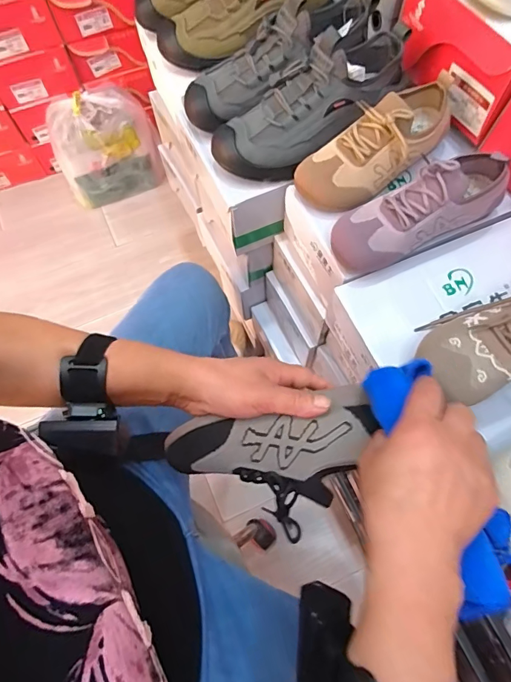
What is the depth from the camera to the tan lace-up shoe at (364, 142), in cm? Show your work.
Edge pixels: (302, 199), (452, 77)
Physical size parallel to the image plane ~ 24.1 cm
Size in pixels = sqrt((452 - 302)**2 + (199 - 77)**2) = 193 px
Focal length ~ 420 px
Distance = focal length * physical size / size in pixels = 420 * 24.1 / 193 = 52.4 cm
